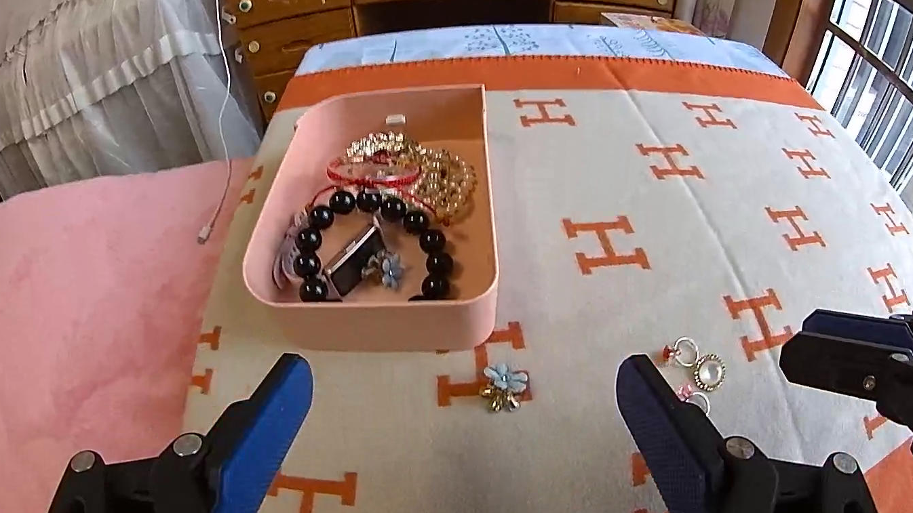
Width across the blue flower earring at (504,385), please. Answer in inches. about 0.8 in
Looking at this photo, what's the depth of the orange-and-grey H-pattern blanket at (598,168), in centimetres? about 29.4 cm
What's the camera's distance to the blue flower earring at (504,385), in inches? about 7.4 in
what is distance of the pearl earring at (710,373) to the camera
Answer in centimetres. about 18.8 cm
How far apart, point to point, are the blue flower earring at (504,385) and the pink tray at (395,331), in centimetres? about 5.8 cm
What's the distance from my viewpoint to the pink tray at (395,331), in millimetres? about 191 mm
